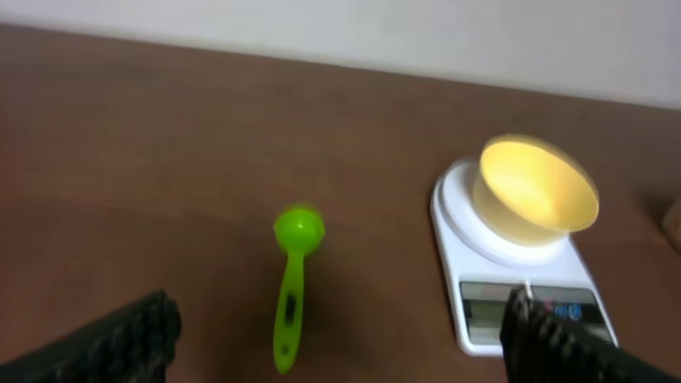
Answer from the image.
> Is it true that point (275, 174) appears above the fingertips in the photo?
yes
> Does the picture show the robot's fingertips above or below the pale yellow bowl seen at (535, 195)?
below
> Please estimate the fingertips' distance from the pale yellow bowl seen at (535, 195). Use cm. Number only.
35.7
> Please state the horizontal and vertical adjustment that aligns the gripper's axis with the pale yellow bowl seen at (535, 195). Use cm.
right 21.2, down 9.8
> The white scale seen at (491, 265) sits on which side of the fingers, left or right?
right
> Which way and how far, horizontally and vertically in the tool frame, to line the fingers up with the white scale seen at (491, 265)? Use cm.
right 14.6, down 14.2
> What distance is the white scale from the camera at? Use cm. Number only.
33.9
